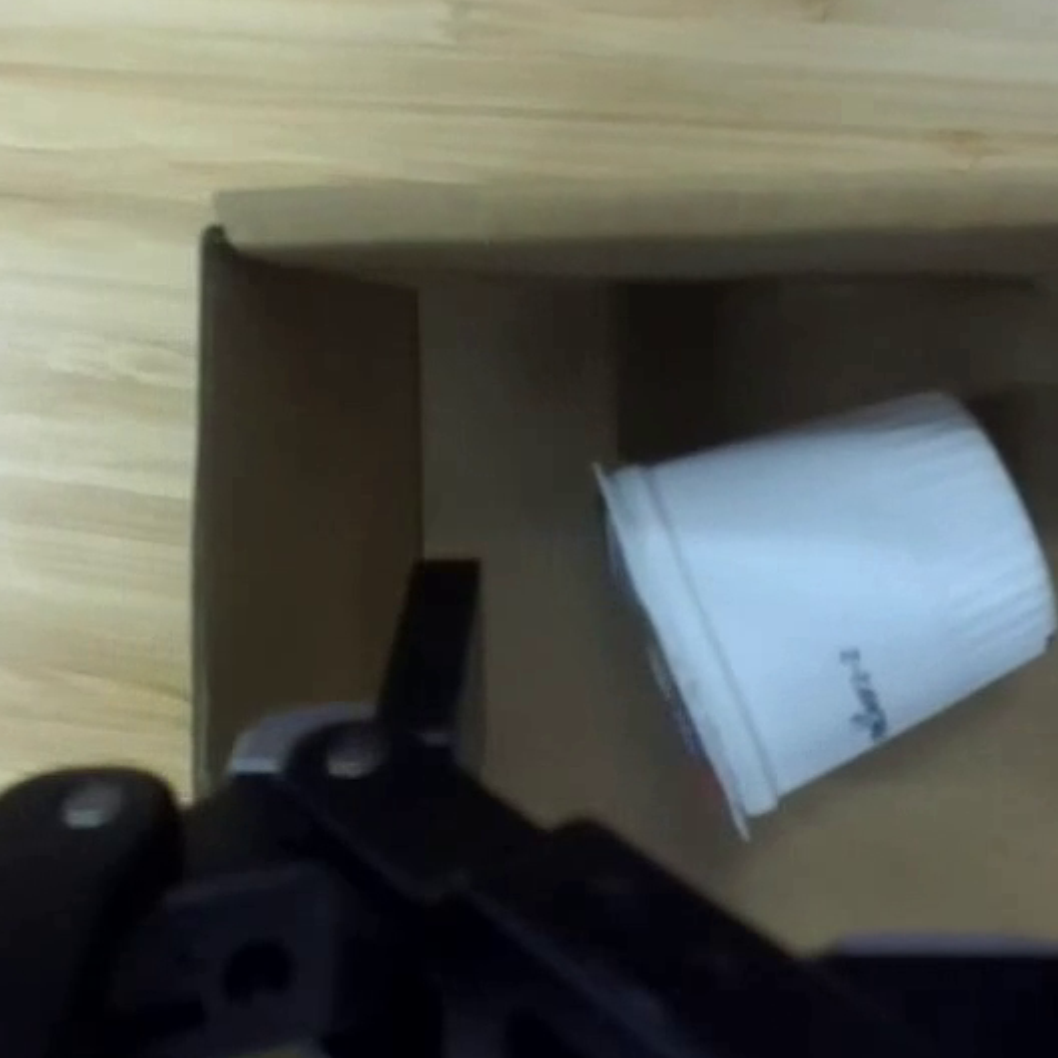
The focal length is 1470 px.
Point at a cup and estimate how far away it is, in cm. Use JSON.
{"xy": [848, 592], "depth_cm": 16.8}
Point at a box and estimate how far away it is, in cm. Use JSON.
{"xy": [1038, 207], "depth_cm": 13.1}
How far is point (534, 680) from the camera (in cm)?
21.9
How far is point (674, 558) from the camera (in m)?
0.169
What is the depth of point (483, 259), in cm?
16.6
